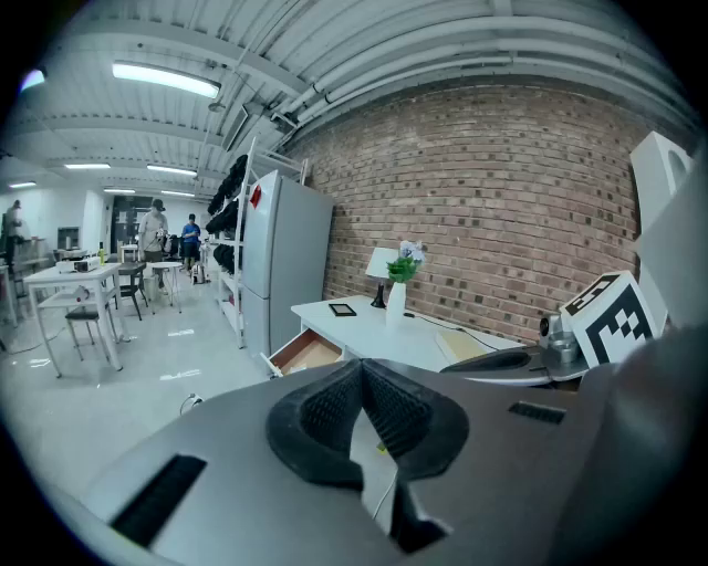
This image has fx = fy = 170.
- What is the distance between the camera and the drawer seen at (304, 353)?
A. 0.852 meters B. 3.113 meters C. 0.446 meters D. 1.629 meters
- A.
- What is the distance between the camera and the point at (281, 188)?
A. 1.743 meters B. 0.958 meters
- B.
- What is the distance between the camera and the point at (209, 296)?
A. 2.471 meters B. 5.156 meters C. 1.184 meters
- A.
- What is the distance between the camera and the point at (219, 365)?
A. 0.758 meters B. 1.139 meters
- B.
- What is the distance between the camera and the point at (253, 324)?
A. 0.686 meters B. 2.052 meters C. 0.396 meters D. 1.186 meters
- D.
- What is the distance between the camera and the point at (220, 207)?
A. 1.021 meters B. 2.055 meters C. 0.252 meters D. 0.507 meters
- B.
